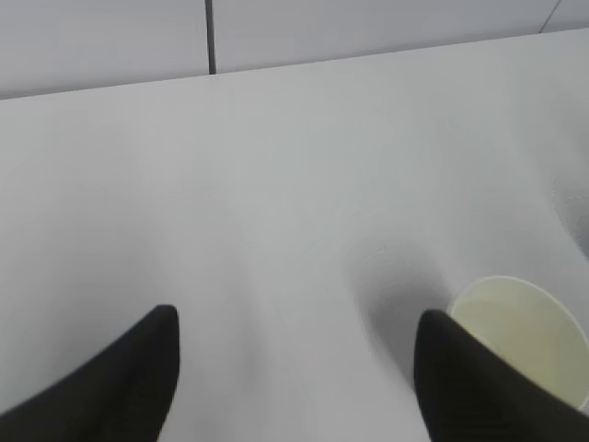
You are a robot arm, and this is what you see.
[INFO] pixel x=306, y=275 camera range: 0.324 metres
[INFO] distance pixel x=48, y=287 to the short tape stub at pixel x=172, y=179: not in view
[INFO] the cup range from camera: 0.257 metres
